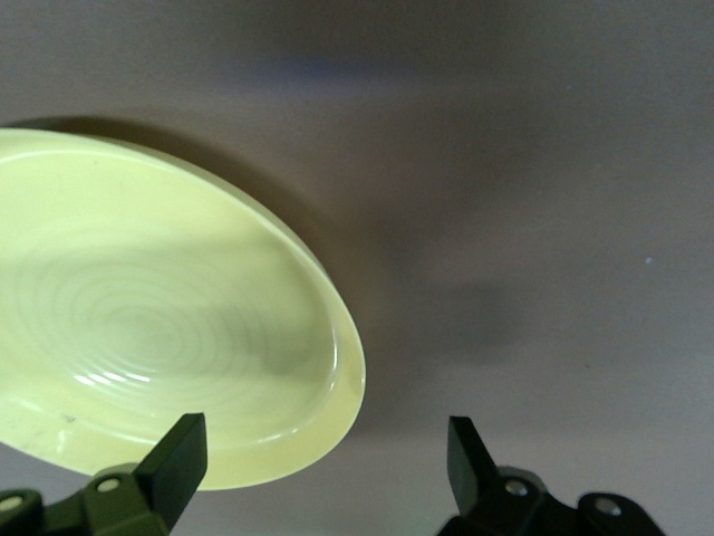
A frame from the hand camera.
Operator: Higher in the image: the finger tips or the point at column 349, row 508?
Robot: the finger tips
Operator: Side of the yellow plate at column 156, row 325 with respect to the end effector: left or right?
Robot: left
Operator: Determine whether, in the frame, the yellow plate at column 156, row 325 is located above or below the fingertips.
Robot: above
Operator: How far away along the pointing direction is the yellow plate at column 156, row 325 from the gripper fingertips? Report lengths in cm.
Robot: approximately 1.5 cm
